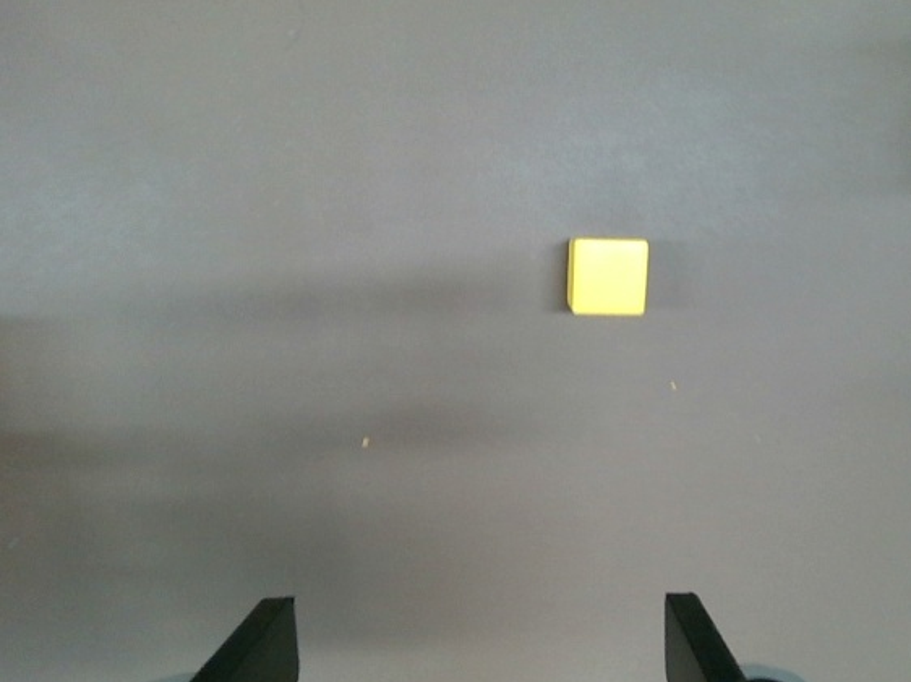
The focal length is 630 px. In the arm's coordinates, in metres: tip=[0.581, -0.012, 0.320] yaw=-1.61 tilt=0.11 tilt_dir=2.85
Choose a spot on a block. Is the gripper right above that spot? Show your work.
Block: pixel (608, 279)
Spot straight below the gripper: (515, 363)
Offset right in the image ≈ 0.063 m
Offset up in the image ≈ 0.067 m
Image right, in the arm's axes = (cos(yaw), sin(yaw)) = (cos(-1.61), sin(-1.61)) = (-0.039, -0.999)
Image up, in the arm's axes = (-sin(yaw), cos(yaw)) = (0.999, -0.039)
Move = offset right · image right + offset up · image up = 0.063 · (-0.039, -0.999) + 0.067 · (0.999, -0.039) = (0.064, -0.066) m
Target = tip + move = (0.581, -0.012) + (0.064, -0.066) = (0.645, -0.078) m
Length of the move = √(0.064² + (-0.066)²) = 0.092 m
Lined up (within 0.02 m)? 0.092 ≥ 0.02, so no
